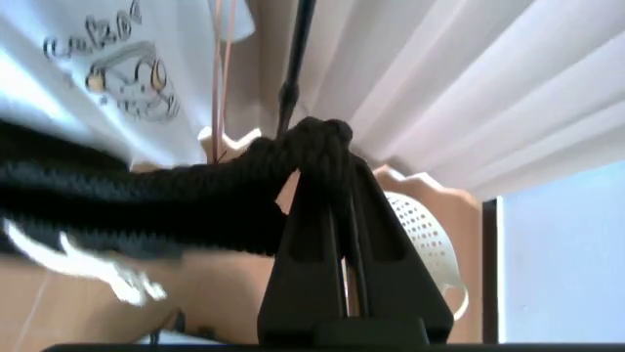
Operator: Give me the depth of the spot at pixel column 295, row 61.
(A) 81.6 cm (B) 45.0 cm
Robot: B
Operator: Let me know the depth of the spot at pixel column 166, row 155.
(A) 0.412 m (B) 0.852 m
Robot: B
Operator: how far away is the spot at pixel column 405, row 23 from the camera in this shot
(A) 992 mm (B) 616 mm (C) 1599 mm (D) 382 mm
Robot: B
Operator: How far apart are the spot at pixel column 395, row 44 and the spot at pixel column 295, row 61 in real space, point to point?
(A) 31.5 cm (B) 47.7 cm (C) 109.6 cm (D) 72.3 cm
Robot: A
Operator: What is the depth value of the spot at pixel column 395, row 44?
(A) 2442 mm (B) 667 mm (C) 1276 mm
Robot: B
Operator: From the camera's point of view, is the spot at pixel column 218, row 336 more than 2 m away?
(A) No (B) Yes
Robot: A
